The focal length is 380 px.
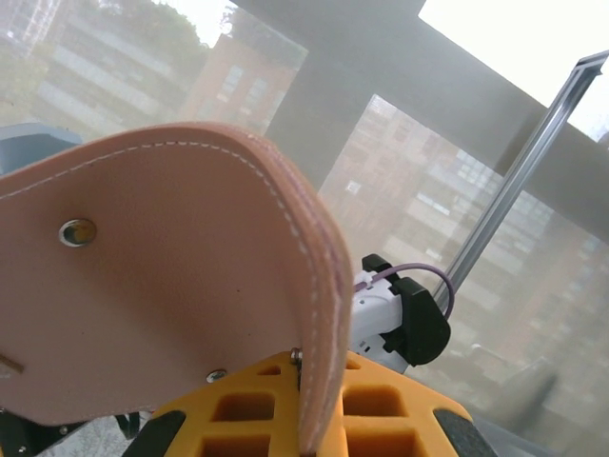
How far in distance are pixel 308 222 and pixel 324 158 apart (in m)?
0.725

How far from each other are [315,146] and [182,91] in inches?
11.03

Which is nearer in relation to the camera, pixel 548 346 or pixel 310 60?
pixel 310 60

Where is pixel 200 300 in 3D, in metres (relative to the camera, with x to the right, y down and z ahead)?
(-0.030, 0.022, 0.113)

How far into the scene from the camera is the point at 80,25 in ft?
2.199

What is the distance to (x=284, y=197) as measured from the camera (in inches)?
2.82

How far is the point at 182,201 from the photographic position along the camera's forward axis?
0.313 ft

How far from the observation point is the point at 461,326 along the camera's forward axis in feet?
2.889

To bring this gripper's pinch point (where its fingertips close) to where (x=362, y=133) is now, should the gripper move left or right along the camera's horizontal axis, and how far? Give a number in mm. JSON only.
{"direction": "right", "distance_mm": 124}

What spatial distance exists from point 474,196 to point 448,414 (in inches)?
32.83

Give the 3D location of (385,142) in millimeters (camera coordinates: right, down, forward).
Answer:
(177, -179, 776)

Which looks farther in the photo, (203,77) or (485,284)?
(485,284)

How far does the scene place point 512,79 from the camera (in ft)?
2.457

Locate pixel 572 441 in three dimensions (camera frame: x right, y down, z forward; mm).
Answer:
(725, 567, 991)

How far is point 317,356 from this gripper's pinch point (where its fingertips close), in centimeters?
3.4

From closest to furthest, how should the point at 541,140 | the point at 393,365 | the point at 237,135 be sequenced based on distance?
the point at 237,135 → the point at 393,365 → the point at 541,140

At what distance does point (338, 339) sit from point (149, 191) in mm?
62

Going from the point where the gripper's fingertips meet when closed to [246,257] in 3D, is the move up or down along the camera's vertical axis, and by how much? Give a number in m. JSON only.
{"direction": "up", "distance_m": 0.027}

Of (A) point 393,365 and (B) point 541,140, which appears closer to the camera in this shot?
(A) point 393,365

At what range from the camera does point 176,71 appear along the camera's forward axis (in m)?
0.711

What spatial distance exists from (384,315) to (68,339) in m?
0.329

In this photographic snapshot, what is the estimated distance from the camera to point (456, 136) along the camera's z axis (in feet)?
2.555

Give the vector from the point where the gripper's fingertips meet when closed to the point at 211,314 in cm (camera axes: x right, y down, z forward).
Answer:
(-2.9, -0.8, 2.2)

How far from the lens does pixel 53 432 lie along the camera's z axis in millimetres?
219

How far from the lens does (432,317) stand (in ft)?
1.354

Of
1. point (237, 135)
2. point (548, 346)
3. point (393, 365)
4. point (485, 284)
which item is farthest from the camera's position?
point (548, 346)

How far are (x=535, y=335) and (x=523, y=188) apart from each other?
1.319 feet
